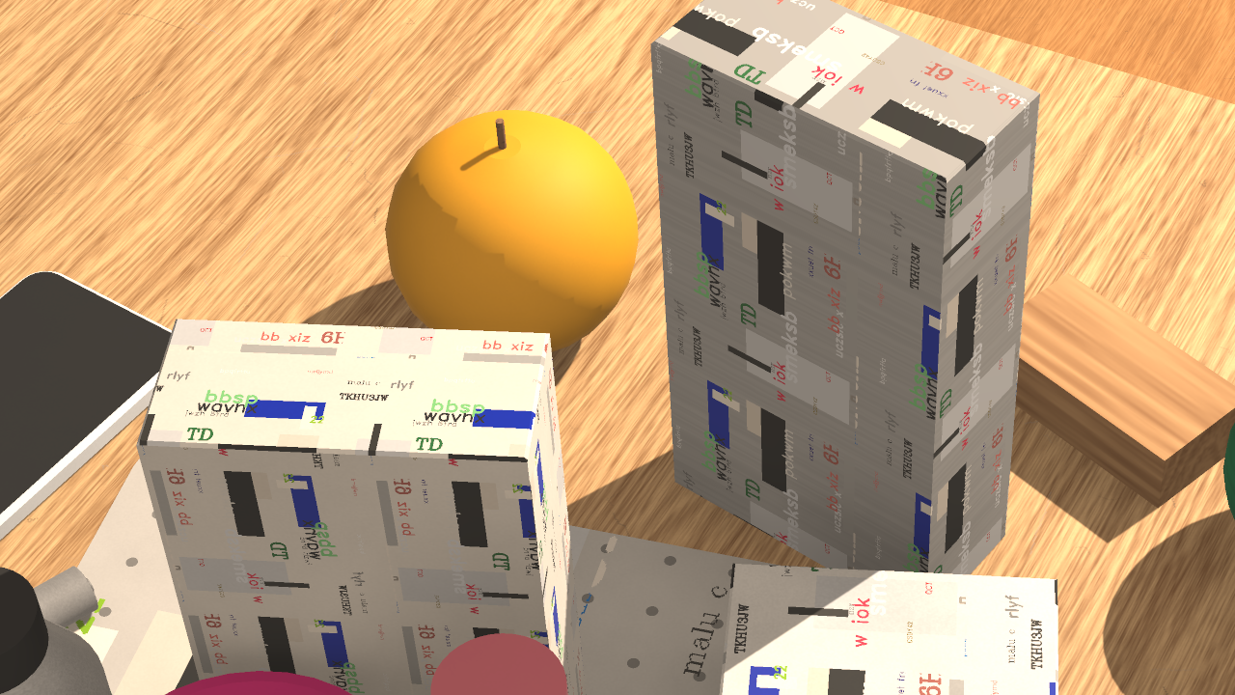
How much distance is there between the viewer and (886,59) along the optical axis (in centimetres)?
66.2

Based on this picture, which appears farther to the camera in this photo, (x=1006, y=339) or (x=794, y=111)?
(x=1006, y=339)

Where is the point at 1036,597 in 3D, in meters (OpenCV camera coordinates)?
(0.111, 0.067, 0.706)

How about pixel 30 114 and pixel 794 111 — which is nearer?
pixel 794 111

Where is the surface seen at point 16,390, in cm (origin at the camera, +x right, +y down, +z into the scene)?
(-18.6, 1.3, 82.2)

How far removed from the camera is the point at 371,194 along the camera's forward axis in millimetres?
889

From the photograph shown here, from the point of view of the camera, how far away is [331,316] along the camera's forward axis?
849 millimetres

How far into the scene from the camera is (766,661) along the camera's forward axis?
69.5 centimetres

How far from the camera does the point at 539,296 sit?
0.787 m

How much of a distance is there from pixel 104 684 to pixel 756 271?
0.198 m

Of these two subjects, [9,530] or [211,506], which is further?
[9,530]

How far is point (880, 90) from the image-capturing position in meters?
0.654

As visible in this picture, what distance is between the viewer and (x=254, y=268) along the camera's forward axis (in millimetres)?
867

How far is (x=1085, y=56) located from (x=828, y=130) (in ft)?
4.974

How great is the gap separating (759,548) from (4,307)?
0.259 m

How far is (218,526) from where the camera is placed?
2.004 ft

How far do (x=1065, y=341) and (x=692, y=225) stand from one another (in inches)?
5.81

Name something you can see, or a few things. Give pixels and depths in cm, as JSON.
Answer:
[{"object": "box", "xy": [842, 280], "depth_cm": 67.9}]
